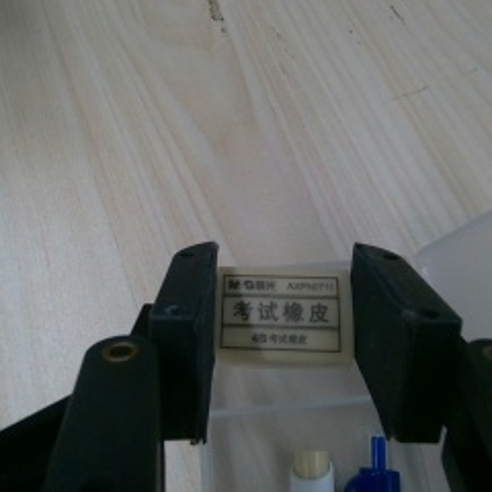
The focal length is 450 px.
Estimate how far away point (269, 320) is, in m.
0.096
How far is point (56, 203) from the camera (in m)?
0.171
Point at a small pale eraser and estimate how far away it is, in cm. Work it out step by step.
Pixel: (283, 308)
Endpoints: (284, 269), (284, 361)
Size in pixels = 361 - 269 = 92 px
Physical size ≈ 2.0 cm
Distance = focal length × physical size / size in pixels = 450 × 2.0 / 92 = 9.8 cm
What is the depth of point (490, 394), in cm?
5.8
